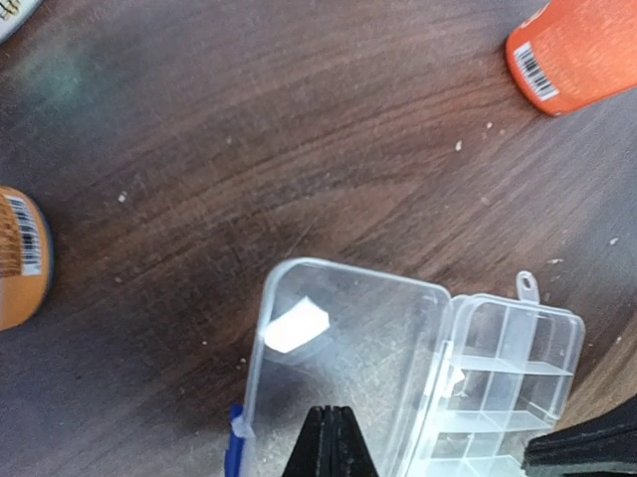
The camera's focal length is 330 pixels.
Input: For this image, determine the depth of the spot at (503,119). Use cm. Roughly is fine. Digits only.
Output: 13
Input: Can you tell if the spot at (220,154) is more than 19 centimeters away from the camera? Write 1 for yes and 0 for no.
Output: 0
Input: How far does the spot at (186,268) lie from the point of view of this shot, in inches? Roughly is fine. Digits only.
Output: 4
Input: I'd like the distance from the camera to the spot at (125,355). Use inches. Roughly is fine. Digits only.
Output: 4
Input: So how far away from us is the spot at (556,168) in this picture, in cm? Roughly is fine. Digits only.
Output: 14
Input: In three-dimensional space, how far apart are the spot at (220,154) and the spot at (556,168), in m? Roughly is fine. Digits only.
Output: 0.16
